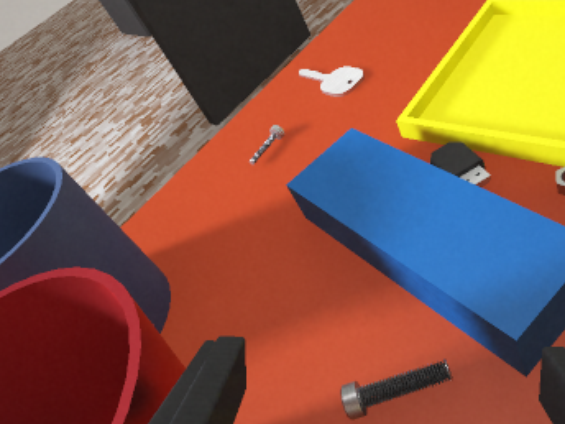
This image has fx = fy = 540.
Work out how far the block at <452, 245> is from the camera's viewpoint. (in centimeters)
20.5 centimetres from the camera.

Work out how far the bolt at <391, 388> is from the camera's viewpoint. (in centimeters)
19.9 centimetres from the camera.

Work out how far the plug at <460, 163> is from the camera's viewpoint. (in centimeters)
25.2 centimetres from the camera.

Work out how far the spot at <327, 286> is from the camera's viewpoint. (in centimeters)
25.2 centimetres from the camera.

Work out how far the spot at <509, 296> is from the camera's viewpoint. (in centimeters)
18.2 centimetres from the camera.

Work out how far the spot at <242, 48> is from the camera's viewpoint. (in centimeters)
211.2 centimetres from the camera.

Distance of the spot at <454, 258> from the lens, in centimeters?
Its depth is about 20.1 centimetres.

